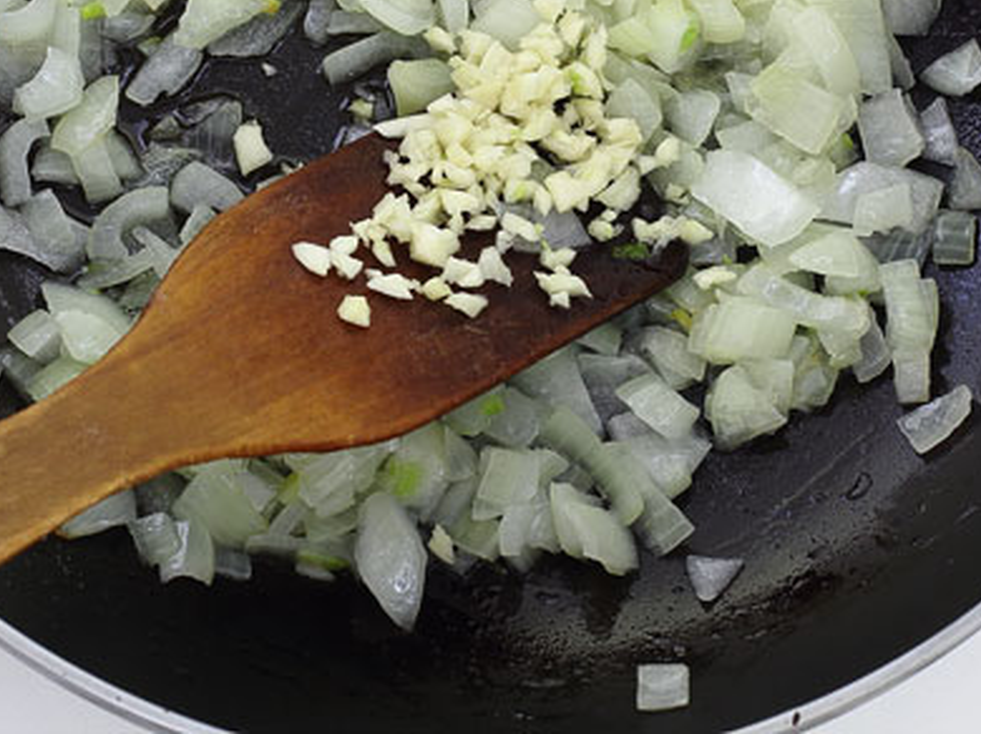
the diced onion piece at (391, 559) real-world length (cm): 2
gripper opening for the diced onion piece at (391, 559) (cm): 1
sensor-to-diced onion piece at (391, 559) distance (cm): 45
